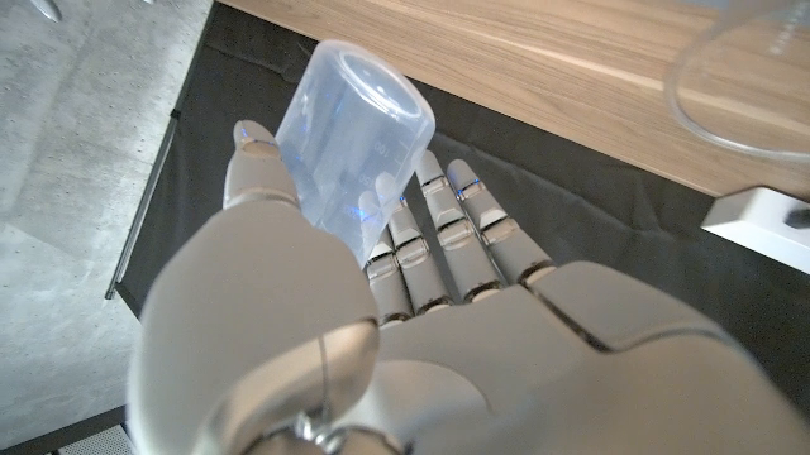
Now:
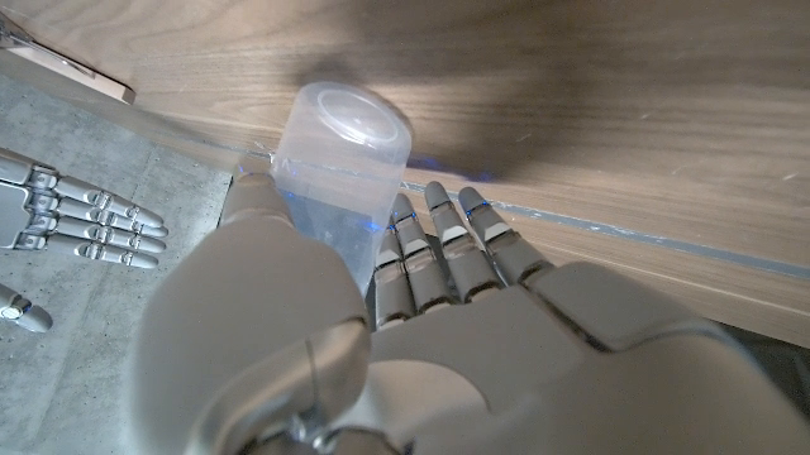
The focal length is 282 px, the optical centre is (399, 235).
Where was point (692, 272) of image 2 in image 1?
[562, 29]
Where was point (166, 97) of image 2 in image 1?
out of view
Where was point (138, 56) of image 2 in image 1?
out of view
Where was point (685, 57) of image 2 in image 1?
out of view
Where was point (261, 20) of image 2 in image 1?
out of view
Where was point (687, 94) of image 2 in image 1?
out of view
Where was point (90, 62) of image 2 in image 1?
out of view
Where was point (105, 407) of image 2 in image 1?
[78, 207]
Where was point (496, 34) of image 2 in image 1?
out of view
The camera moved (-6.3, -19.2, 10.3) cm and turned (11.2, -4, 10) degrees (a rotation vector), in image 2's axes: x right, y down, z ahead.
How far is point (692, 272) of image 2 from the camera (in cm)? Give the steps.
Match in image 1: (562, 29)
Lens distortion: small, but non-square pixels can throw off triangulation
Depth by eye ~ 21.3 cm
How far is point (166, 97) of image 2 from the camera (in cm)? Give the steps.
Match in image 1: out of view, so can't triangulate
Depth by eye ~ 27.0 cm
